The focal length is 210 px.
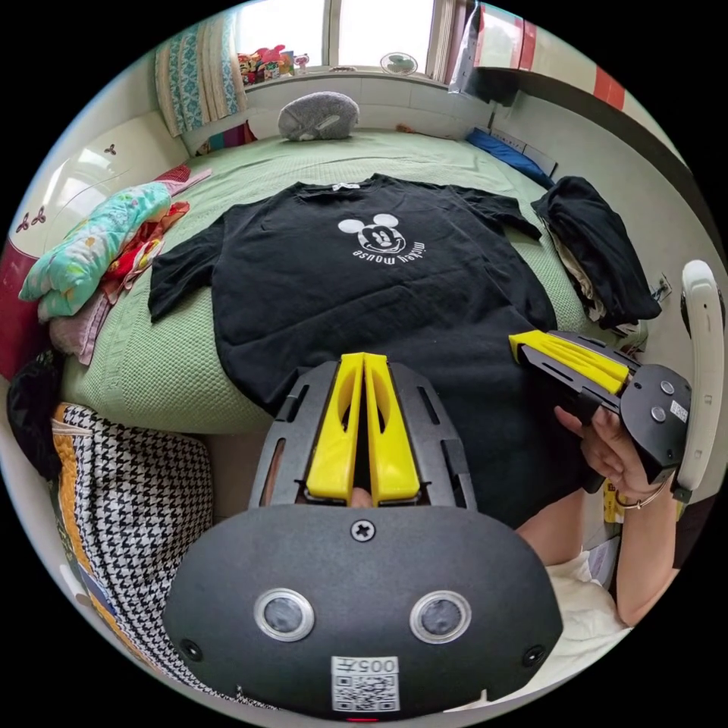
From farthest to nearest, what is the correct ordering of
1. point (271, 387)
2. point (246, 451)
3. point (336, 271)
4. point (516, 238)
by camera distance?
1. point (246, 451)
2. point (516, 238)
3. point (336, 271)
4. point (271, 387)

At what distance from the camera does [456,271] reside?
1.155 ft

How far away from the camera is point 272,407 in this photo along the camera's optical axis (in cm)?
28.3

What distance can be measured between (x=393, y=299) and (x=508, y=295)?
0.758ft

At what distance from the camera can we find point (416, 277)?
1.129 ft

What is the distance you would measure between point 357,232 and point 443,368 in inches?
12.72

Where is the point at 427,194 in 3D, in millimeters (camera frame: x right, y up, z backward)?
(173, 489, -467)

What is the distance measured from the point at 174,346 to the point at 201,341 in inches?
2.59

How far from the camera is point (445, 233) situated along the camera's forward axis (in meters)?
0.397

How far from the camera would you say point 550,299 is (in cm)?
34.6

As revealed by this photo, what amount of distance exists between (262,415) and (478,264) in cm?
48.8

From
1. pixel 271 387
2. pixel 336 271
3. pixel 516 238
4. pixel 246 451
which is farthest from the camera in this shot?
pixel 246 451

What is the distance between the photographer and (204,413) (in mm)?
302

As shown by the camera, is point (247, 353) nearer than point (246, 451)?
Yes

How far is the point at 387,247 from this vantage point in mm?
379

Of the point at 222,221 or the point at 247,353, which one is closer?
the point at 247,353

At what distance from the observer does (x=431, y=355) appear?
0.971 ft

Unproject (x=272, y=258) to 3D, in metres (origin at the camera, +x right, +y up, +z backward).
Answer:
(-0.178, 0.209, -0.351)

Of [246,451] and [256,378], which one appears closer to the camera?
[256,378]

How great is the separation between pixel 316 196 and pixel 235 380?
0.478 meters

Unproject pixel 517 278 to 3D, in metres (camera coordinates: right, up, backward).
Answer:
(0.317, 0.187, -0.355)

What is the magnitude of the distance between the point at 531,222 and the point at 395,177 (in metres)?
0.464

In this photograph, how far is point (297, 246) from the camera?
0.364 metres
